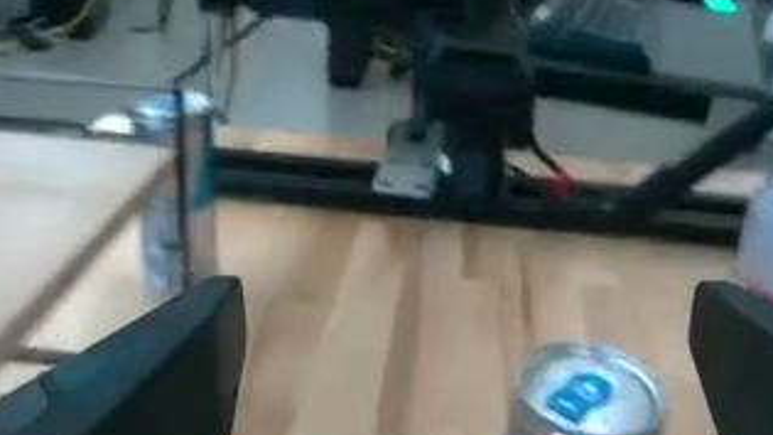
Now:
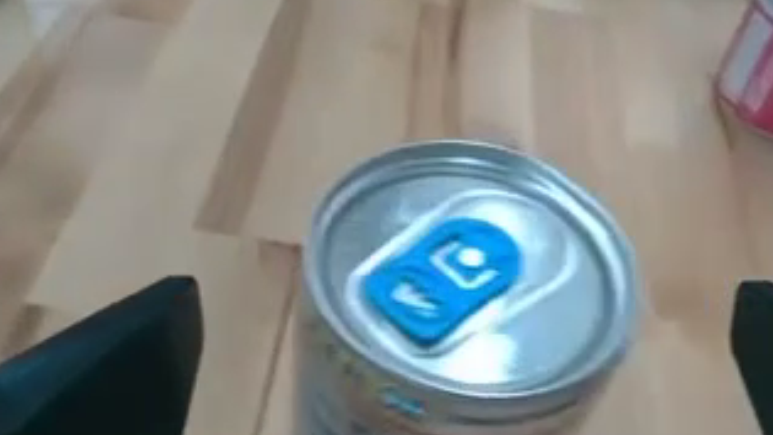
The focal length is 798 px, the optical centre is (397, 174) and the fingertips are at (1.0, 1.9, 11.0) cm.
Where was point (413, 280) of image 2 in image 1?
[565, 396]
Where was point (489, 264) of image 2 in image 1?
[597, 388]
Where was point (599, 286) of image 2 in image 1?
[648, 398]
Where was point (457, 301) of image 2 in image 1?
[584, 402]
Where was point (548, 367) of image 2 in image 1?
[630, 429]
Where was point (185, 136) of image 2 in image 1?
[354, 379]
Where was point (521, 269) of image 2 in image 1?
[612, 390]
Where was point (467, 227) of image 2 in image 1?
[586, 375]
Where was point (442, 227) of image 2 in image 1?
[574, 376]
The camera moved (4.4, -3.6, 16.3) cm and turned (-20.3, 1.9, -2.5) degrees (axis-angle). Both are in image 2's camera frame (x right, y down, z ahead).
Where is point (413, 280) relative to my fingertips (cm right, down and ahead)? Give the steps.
Match in image 1: (565, 396)
Lens distortion: small
Without the rotation = (565, 396) rotated by (20.3, -1.9, 2.5) degrees = (529, 113)
Disparity in y = 113 − 280 = -167 px
Pixels from centre = 113 − 174 = -61 px
Depth = (focal length × move down − pixels from centre × move ahead) ÷ disparity = (798 × (-3.6) − (-61) × 16.3) ÷ (-167) = (-2872.8 − (-994.3)) ÷ (-167) = -1878.5 ÷ (-167) = 11.2 cm
Right of the camera = (x − centre x) × depth ÷ focal length = (413 − 397) × 11.2 ÷ 798 = 0.2 cm
Down from the camera = (y − centre y) × depth ÷ focal length = (280 − 174) × 11.2 ÷ 798 = 1.5 cm
Offset = (right, down, depth) − fingertips = (0.2, 1.5, 11.2) − (1.0, 1.9, 11.0) = (-0.8, -0.4, 0.2) cm
Between the fingers? yes
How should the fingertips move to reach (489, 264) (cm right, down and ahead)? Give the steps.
Match in image 1: (597, 388)
Lens distortion: small
Without the rotation = (597, 388) rotated by (20.3, -1.9, 2.5) degrees = (560, 107)
Disparity in y = 107 − 264 = -157 px
Pixels from centre = 107 − 174 = -67 px
Depth = (focal length × move down − pixels from centre × move ahead) ÷ disparity = (798 × (-3.6) − (-67) × 16.3) ÷ (-157) = (-2872.8 − (-1092.1)) ÷ (-157) = -1780.7 ÷ (-157) = 11.3 cm
Right of the camera = (x − centre x) × depth ÷ focal length = (489 − 397) × 11.3 ÷ 798 = 1.3 cm
Down from the camera = (y − centre y) × depth ÷ focal length = (264 − 174) × 11.3 ÷ 798 = 1.3 cm
Offset = (right, down, depth) − fingertips = (1.3, 1.3, 11.3) − (1.0, 1.9, 11.0) = (0.3, -0.6, 0.3) cm
Between the fingers? maybe
